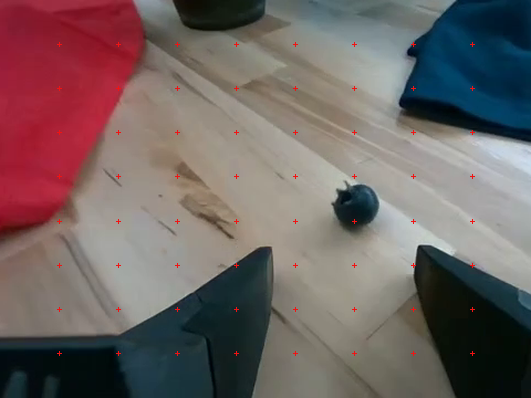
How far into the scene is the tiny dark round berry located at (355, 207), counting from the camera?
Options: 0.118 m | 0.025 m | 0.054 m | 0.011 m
0.118 m
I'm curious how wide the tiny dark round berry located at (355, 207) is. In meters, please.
0.014 m
